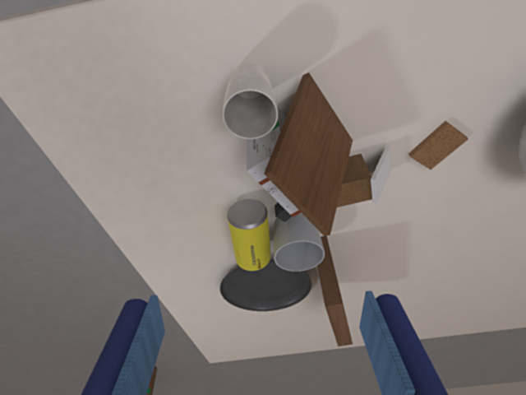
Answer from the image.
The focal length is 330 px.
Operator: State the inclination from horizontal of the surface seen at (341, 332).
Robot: 0 degrees
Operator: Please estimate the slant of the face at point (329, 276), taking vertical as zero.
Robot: 0 degrees
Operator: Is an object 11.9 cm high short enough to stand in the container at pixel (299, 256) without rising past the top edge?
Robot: no
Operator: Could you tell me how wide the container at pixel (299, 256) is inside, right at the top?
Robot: 8.1 cm
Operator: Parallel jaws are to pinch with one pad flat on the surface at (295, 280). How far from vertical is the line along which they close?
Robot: 0 degrees
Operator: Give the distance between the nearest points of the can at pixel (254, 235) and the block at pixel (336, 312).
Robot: 8.1 cm
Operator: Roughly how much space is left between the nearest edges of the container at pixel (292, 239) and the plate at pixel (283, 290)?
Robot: 5.5 cm
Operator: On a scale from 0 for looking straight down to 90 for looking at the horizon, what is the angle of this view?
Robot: 43 degrees
